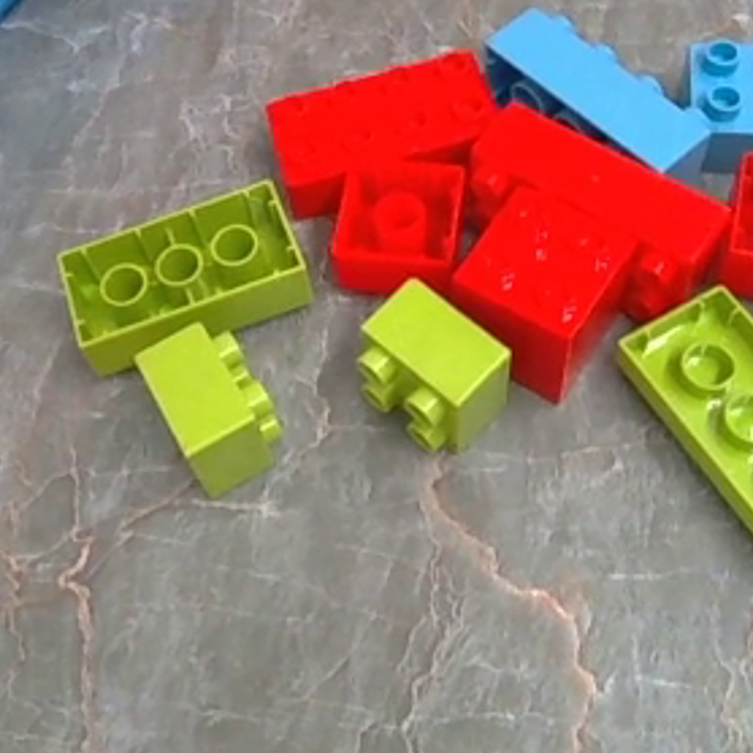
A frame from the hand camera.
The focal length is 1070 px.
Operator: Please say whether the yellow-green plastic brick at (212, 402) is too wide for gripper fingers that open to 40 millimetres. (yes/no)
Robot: no
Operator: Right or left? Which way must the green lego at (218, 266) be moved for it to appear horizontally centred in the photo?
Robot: right
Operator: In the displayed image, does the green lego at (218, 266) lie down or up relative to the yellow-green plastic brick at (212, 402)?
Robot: up
